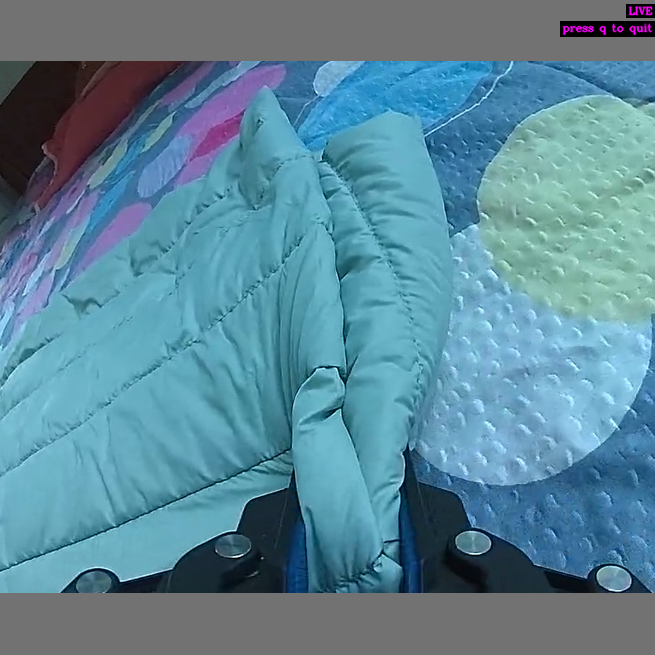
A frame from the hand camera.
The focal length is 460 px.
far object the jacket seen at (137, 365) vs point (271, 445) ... the jacket seen at (137, 365)
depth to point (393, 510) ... 3.8 inches
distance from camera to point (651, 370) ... 3.9 inches
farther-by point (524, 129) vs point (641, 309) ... 2.4 inches
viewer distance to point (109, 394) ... 7.8 inches
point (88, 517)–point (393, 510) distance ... 5.8 inches
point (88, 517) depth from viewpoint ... 6.6 inches
